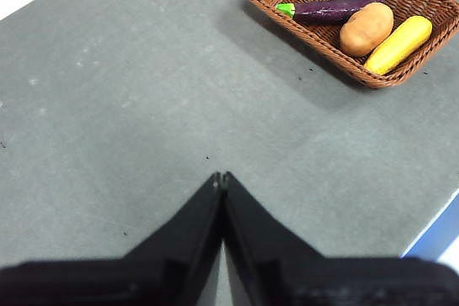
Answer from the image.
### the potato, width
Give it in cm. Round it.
6 cm

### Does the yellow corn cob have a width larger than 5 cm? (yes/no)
No

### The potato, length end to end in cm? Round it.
9 cm

